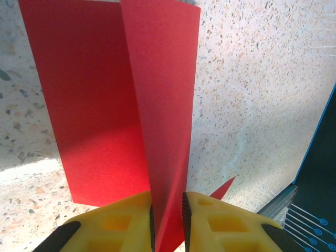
For the fingers to line up with the paper at pixel 105,105, the hand should shift 34 mm left.
Measured from the camera, the paper at pixel 105,105 is 104 mm away.
